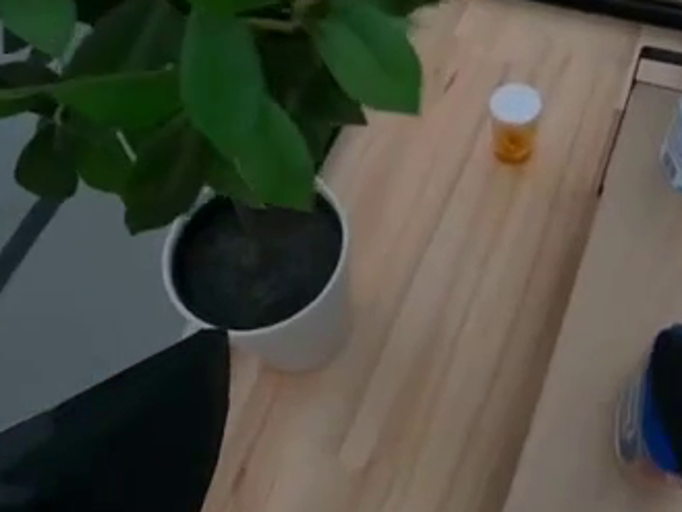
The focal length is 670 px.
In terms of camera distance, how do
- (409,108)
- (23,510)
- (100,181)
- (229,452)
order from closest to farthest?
(23,510), (409,108), (100,181), (229,452)

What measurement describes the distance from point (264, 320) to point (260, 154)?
0.262 metres

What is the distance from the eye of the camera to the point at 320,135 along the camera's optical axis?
9.90 inches

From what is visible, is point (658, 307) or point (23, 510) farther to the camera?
point (658, 307)

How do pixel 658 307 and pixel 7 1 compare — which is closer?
pixel 7 1

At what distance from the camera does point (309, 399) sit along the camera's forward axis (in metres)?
0.555

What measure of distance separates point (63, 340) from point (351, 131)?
3.923ft

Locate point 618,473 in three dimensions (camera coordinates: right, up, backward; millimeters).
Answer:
(149, -117, -348)

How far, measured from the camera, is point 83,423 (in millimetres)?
74

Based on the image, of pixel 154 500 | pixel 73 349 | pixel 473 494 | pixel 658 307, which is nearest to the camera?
pixel 154 500

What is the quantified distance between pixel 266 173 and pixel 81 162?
9.8 centimetres

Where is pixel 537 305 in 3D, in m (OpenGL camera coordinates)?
(0.167, -0.042, -0.554)

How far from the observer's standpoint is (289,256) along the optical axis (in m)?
0.484

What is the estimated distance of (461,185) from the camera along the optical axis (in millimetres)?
622

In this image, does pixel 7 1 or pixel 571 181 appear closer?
pixel 7 1

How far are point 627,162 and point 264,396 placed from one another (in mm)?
336

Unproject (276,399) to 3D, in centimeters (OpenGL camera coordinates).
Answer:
(-5.2, -11.8, -56.0)

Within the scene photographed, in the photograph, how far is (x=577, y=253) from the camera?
1.864 feet

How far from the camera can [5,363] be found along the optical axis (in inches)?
63.76

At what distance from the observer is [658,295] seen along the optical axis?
1.273 ft

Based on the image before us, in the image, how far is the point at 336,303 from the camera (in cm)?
47.7

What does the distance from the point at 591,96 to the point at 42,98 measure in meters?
0.536

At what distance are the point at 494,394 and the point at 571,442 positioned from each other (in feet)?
0.553
